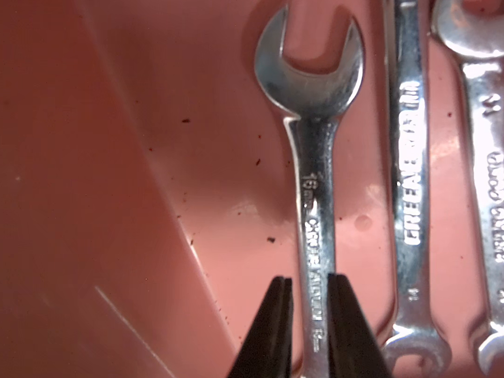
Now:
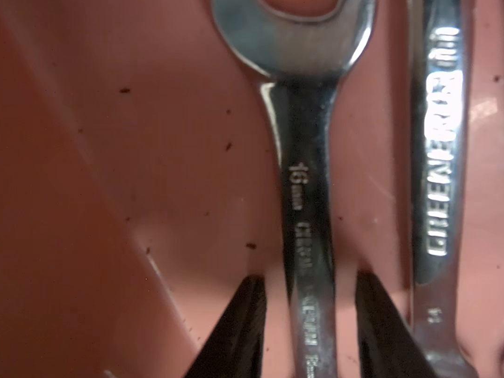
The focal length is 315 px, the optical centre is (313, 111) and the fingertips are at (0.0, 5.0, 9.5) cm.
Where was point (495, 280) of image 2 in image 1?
[460, 268]
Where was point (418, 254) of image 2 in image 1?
[399, 243]
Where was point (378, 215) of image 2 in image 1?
[367, 212]
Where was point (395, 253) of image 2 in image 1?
[382, 241]
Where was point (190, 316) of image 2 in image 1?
[220, 297]
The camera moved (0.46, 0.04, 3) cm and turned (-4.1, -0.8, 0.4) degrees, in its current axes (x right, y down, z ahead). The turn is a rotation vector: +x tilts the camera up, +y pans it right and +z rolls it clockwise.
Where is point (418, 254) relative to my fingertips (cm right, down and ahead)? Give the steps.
In image 1: (399, 243)
Lens distortion: small
With the camera's turn undone = (399, 243) rotated by (4.1, 0.8, -0.4) degrees = (402, 217)
Shift in y = 217 − 254 = -37 px
Pixels from centre = 217 − 111 = 106 px
Depth = (focal length × move down − pixels from centre × move ahead) ÷ shift = (315 × 0.04 − 106 × 3) ÷ (-37) = (12.6 − 318) ÷ (-37) = -305.4 ÷ (-37) = 8.3 cm
Right of the camera ≈ 2.8 cm
Down from the camera ≈ 3.5 cm
From the fingertips = (right, down, depth) − fingertips = (2.8, 3.5, 8.3) − (0.0, 5.0, 9.5) = (2.8, -1.5, -1.2) cm
If I closed now, would that point be between the fingertips? no
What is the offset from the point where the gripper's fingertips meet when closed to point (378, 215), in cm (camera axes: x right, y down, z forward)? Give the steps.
In image 1: (367, 212)
Lens distortion: small
With the camera's turn undone = (367, 212) rotated by (4.1, 0.8, -0.4) degrees = (371, 187)
Shift in y = 187 − 215 = -28 px
Pixels from centre = 187 − 111 = 76 px
Depth = (focal length × move down − pixels from centre × move ahead) ÷ shift = (315 × 0.04 − 76 × 3) ÷ (-28) = (12.6 − 228) ÷ (-28) = -215.4 ÷ (-28) = 7.7 cm
Right of the camera = (x − centre x) × depth ÷ focal length = (378 − 313) × 7.7 ÷ 315 = 1.6 cm
Down from the camera = (y − centre y) × depth ÷ focal length = (215 − 111) × 7.7 ÷ 315 = 2.5 cm
From the fingertips = (right, down, depth) − fingertips = (1.6, 2.5, 7.7) − (0.0, 5.0, 9.5) = (1.6, -2.5, -1.8) cm
If I closed now, would that point be between the fingertips? no
